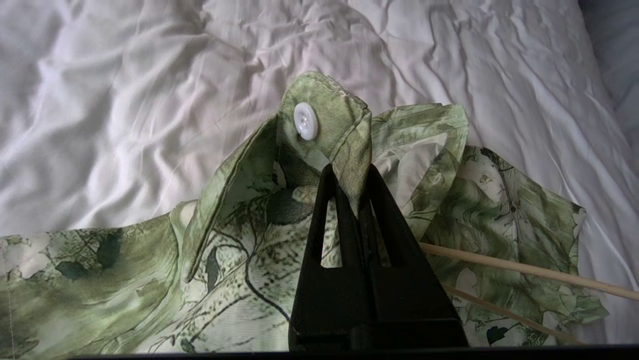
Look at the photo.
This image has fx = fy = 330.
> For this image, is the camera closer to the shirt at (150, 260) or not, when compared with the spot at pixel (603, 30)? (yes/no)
yes
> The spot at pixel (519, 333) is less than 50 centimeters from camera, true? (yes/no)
yes
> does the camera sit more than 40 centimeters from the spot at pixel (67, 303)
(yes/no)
no
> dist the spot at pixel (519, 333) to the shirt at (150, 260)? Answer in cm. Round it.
36 centimeters
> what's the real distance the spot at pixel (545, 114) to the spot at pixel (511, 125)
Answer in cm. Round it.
8 centimeters
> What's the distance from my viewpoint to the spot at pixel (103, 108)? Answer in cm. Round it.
30 centimeters
